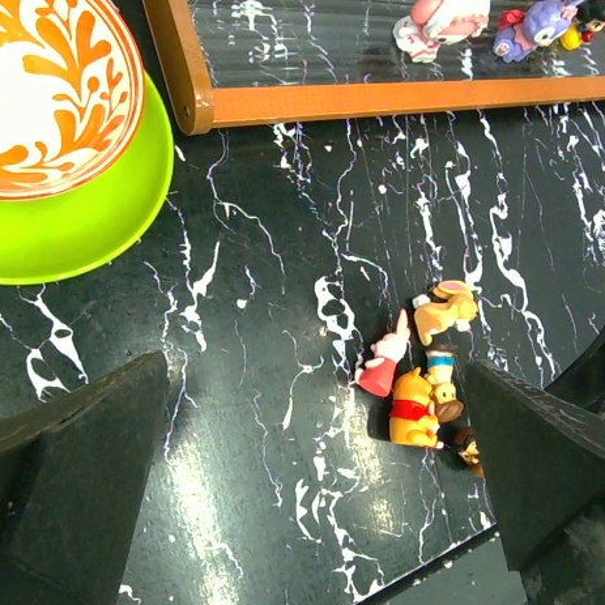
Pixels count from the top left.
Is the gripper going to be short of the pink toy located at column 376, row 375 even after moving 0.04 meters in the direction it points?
Yes

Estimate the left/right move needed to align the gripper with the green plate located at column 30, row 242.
It comes to 0.143 meters to the left.

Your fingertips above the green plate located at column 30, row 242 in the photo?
No.

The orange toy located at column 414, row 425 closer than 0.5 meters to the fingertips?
Yes

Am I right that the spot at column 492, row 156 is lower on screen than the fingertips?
No.

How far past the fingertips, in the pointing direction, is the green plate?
0.101 meters forward.

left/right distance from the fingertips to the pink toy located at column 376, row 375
Something like 0.034 meters to the right.

